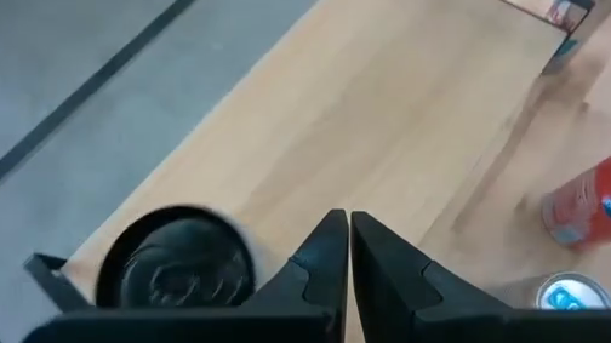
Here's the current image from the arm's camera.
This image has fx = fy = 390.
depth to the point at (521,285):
31 cm
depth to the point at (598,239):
35 cm
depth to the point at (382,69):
32 cm
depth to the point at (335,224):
9 cm
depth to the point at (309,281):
7 cm
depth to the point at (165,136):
143 cm
